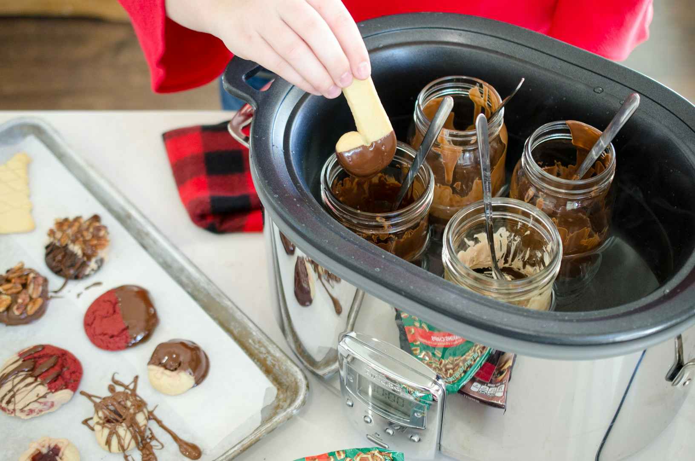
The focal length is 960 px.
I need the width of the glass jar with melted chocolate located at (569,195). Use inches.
3.1 in

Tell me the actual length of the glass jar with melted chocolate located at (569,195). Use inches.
5.2 in

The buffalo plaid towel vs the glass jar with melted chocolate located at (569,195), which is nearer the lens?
the glass jar with melted chocolate

